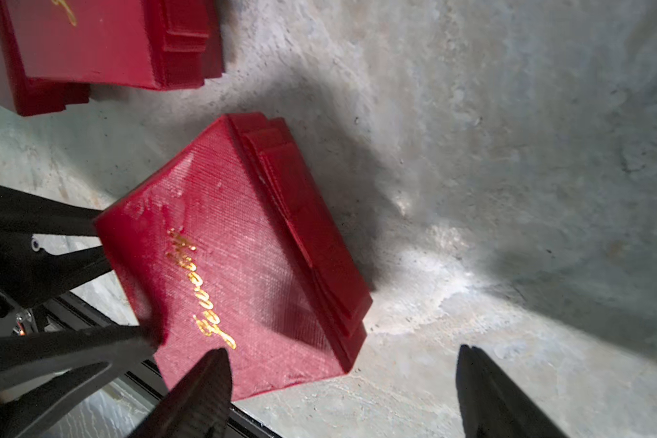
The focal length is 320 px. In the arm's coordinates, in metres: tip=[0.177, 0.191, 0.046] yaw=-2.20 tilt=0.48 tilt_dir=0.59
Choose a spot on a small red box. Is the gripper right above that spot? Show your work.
Small red box: pixel (230, 259)
Spot straight below the gripper: (364, 323)
Error right in the image ≈ -0.045 m
Error up in the image ≈ 0.019 m
Image right, in the arm's axes = (cos(yaw), sin(yaw)) = (cos(-2.20), sin(-2.20)) = (-0.589, -0.808)
Image up, in the arm's axes = (-sin(yaw), cos(yaw)) = (0.808, -0.589)
Move = error right · image right + error up · image up = -0.045 · (-0.589, -0.808) + 0.019 · (0.808, -0.589) = (0.042, 0.025) m
New position = tip + move = (0.177, 0.191) + (0.042, 0.025) = (0.219, 0.216) m
Distance to move = √(0.042² + 0.025²) = 0.049 m
Lined up (within 0.02 m)? 0.049 ≥ 0.02, so no
